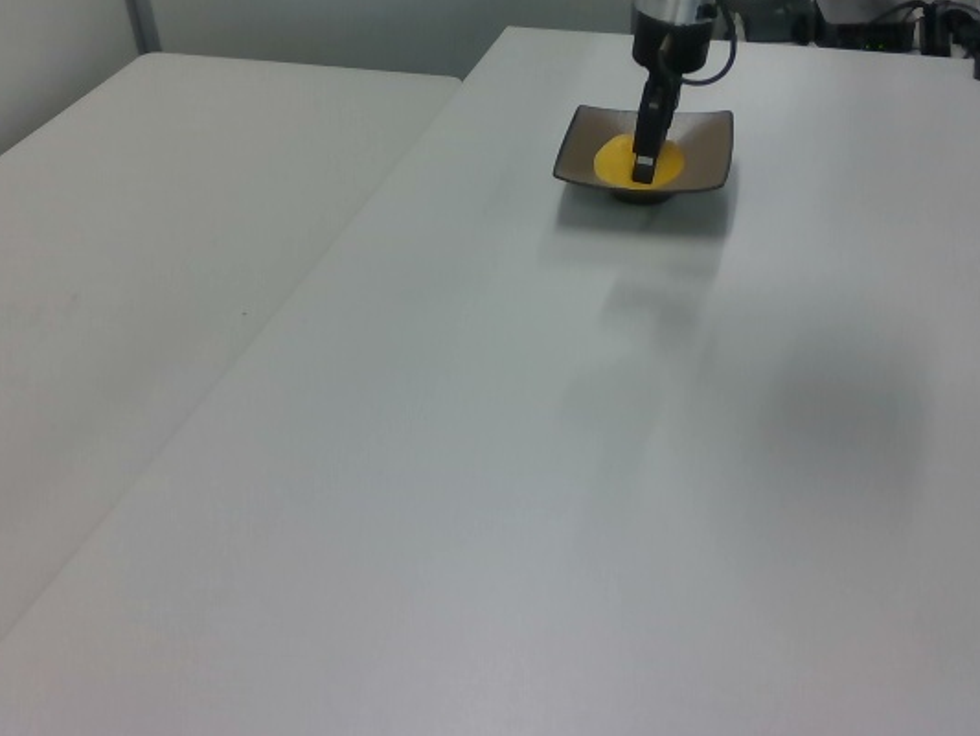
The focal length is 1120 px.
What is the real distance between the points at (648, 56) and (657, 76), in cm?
2.2
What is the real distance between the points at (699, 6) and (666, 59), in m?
0.06
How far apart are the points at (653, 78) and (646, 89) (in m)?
0.03
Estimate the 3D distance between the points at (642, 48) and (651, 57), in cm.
1.4
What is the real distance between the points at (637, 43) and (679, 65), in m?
0.05
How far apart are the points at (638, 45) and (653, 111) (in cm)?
7.0
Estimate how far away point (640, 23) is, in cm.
110.1
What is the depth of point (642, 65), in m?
1.11
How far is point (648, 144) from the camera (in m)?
1.14
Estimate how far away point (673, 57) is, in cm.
109.5
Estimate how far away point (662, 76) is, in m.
1.11
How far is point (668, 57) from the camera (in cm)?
109.6
